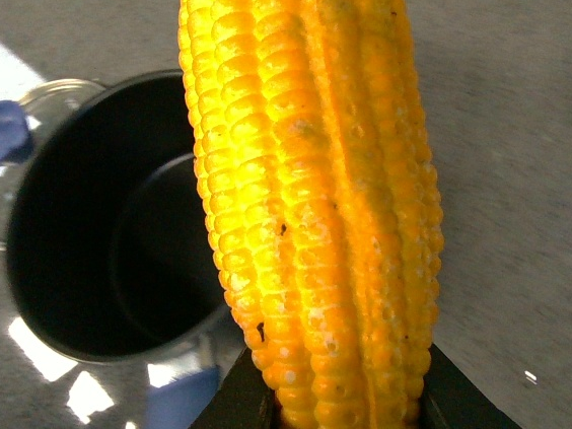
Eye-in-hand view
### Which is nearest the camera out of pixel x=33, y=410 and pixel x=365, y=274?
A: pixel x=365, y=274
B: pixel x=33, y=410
A

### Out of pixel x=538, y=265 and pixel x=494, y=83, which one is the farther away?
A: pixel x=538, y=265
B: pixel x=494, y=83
B

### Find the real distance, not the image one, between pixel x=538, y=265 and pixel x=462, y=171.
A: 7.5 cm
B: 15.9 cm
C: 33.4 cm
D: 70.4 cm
A

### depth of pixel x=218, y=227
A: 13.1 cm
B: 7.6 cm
B

